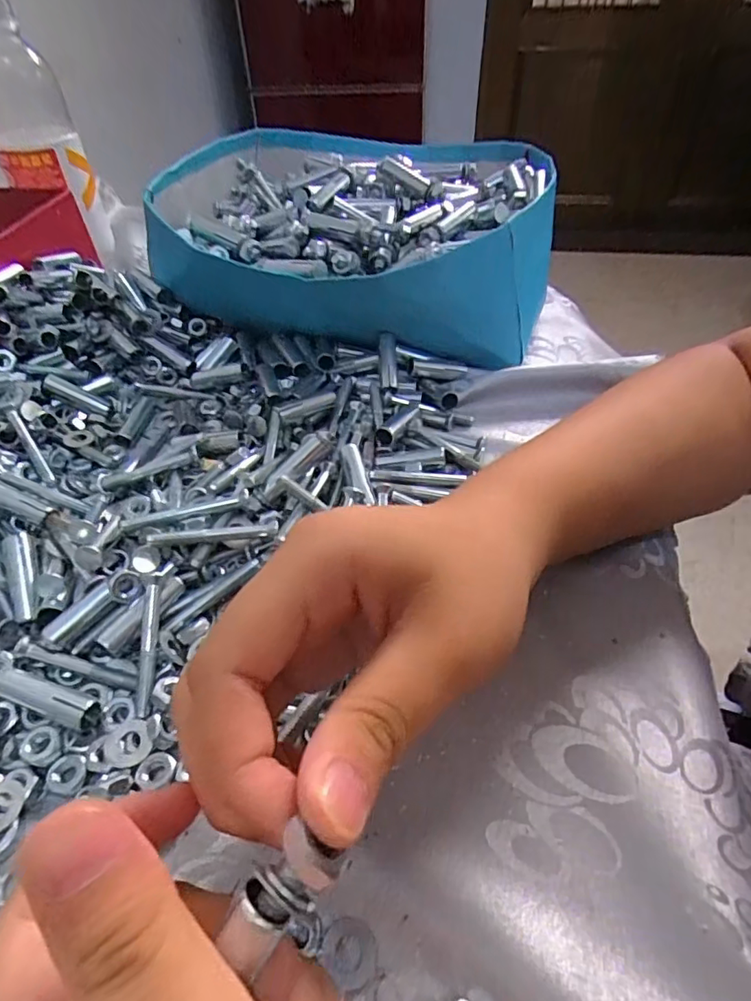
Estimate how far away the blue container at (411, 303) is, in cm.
40.9
